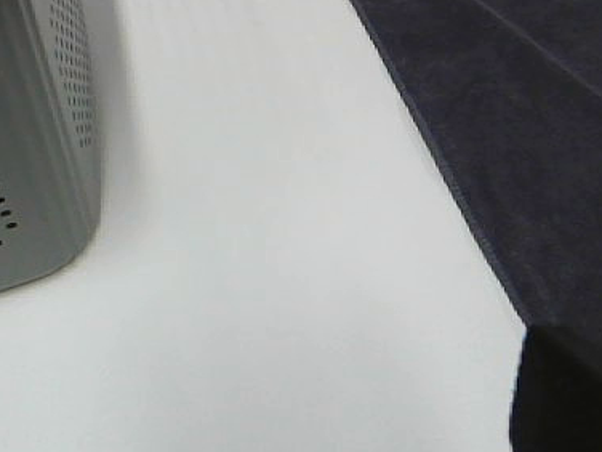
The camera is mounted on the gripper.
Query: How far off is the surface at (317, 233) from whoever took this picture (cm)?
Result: Roughly 44.7 cm.
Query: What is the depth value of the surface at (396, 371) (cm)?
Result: Around 39.7 cm.
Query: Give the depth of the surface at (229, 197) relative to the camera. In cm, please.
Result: 46.1 cm from the camera.
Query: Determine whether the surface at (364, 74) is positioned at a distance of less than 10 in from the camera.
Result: Nope
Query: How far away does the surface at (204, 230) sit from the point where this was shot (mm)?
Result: 448 mm, roughly.
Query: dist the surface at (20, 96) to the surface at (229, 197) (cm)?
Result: Somewhere around 16.4 cm.
